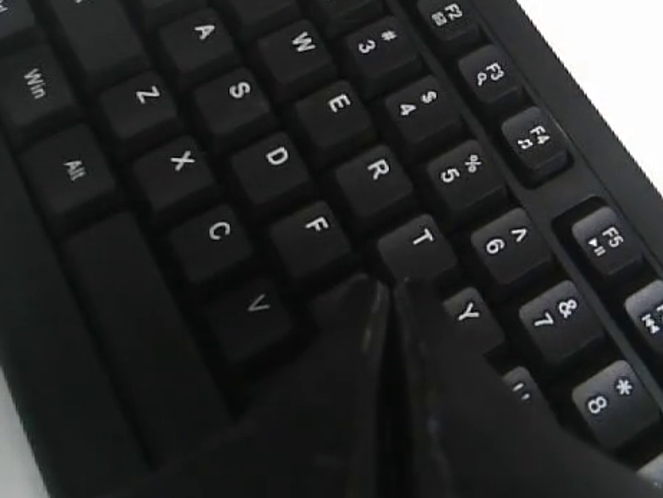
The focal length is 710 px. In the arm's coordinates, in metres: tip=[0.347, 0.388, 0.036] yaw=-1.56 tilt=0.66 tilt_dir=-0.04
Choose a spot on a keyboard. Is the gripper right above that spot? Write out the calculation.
Keyboard: pixel (259, 88)
Going straight down, the gripper lands at: (379, 373)
Offset right in the image: about -0.029 m
Offset up in the image: about 0.064 m
Image right, in the arm's axes = (cos(yaw), sin(yaw)) = (cos(-1.56), sin(-1.56)) = (0.011, -1.000)
Image up, in the arm's axes = (-sin(yaw), cos(yaw)) = (1.000, 0.011)
Move = offset right * image right + offset up * image up = -0.029 * (0.011, -1.000) + 0.064 * (1.000, 0.011) = (0.064, 0.030) m
New position = tip + move = (0.347, 0.388) + (0.064, 0.030) = (0.411, 0.418) m
Distance to move = sqrt(0.064^2 + 0.030^2) = 0.071 m
Lined up (within 0.02 m)? 0.071 >= 0.02, so no
